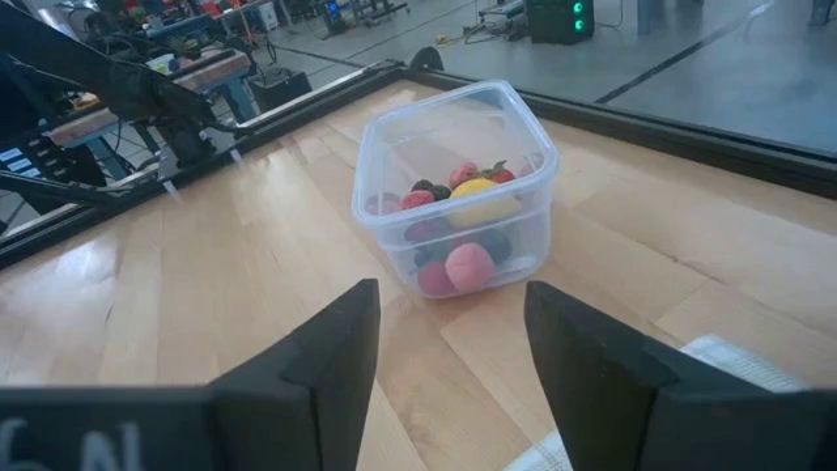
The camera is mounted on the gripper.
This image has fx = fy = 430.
Getting the TCP in line with the box near x=475, y=126 takes 3.9 cm to the right and 1.2 cm up.
The left/right gap between the gripper fingers and the black frame rail near x=789, y=165 measures 24.6 cm to the right.
Along the gripper's pointing direction, the black frame rail near x=789, y=165 lies ahead of the fingertips by 19.6 cm.
